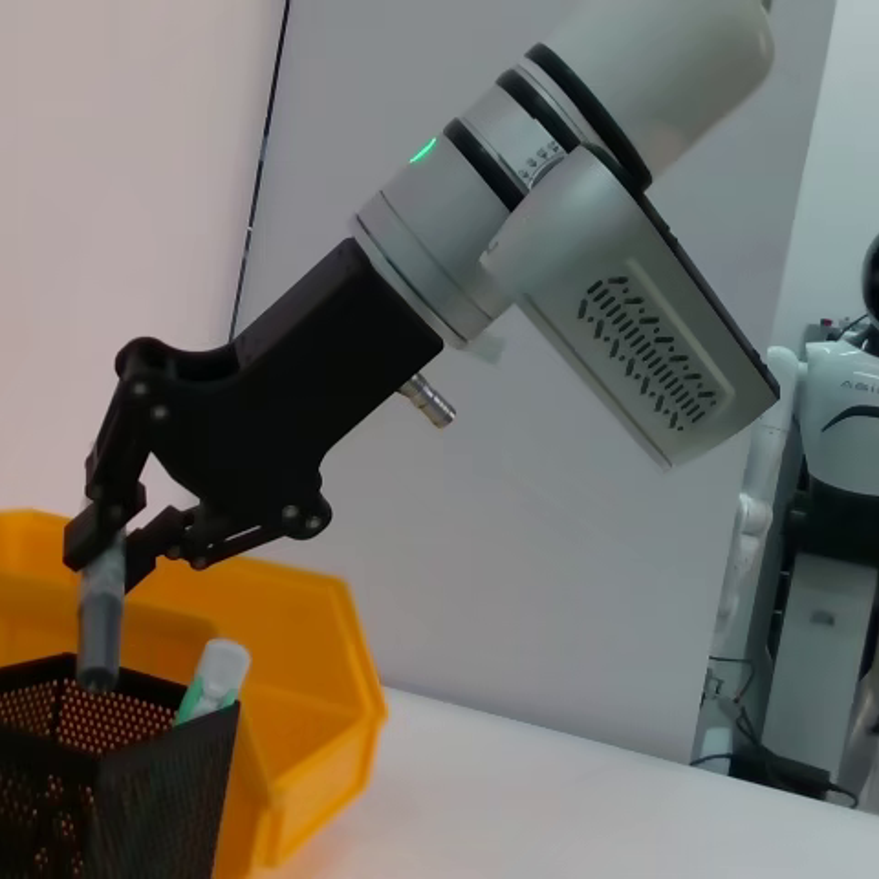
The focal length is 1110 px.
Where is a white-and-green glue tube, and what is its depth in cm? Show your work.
Pixel: (211, 683)
Edge pixels: (202, 717), (234, 641)
Size in the image = sqrt((234 - 202)^2 + (717 - 641)^2) = 82 px
Actual size ≈ 2.5 cm
Depth = focal length * actual size / size in the image = 1110 * 2.5 / 82 = 33.8 cm
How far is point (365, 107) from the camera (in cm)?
84.0
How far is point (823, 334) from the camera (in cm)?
253.9
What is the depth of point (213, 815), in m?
0.359
